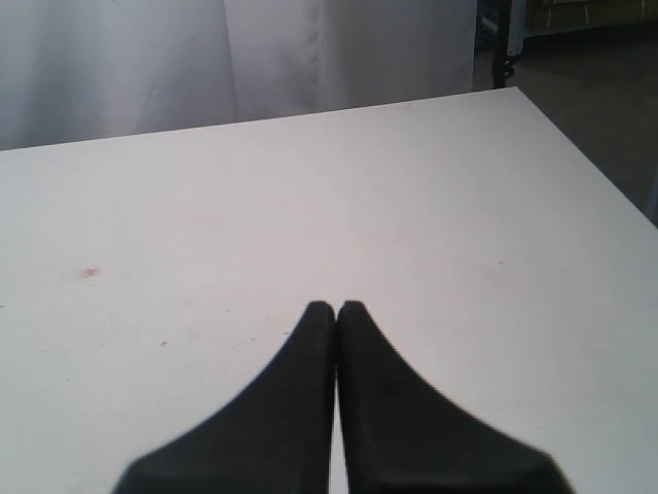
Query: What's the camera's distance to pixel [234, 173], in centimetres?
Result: 55.8 cm
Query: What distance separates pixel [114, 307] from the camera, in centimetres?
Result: 40.0 cm
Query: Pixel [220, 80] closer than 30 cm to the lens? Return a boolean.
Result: False
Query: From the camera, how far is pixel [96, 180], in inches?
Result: 22.7 in
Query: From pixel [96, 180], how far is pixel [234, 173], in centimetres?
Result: 16.0 cm
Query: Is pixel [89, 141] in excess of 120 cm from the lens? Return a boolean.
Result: False
